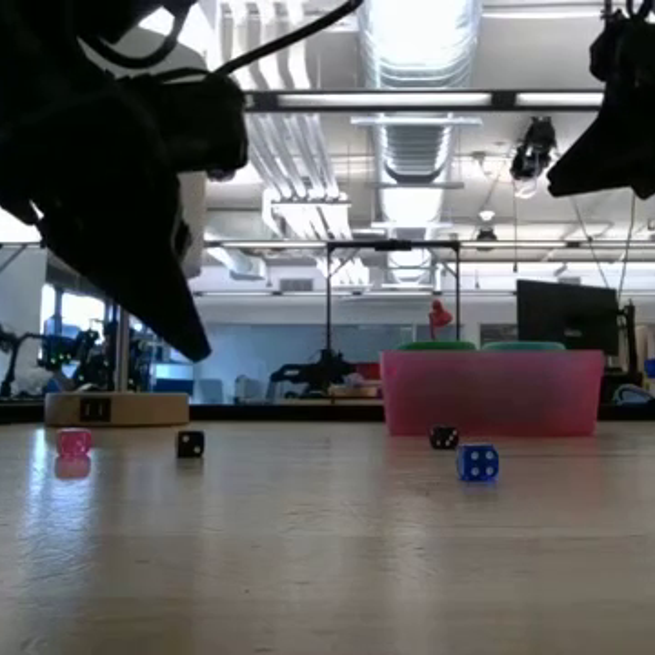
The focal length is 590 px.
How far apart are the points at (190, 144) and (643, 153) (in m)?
0.320
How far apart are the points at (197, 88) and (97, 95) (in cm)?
8.6
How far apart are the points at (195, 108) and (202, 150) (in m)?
0.024
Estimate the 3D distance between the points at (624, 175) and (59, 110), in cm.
41.4
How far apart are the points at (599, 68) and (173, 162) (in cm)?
36.1
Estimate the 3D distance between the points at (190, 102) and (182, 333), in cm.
11.4
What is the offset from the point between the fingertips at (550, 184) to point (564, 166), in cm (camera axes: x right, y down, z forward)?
0.6, -0.9, -2.2
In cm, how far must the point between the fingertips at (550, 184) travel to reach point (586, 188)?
3.2
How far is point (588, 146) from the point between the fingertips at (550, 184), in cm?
4.3
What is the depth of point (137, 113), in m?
0.221
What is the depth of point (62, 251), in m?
0.253
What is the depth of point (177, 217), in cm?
28.3
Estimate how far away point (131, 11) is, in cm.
28.2
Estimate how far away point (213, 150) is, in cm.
31.4
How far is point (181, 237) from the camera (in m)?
0.328
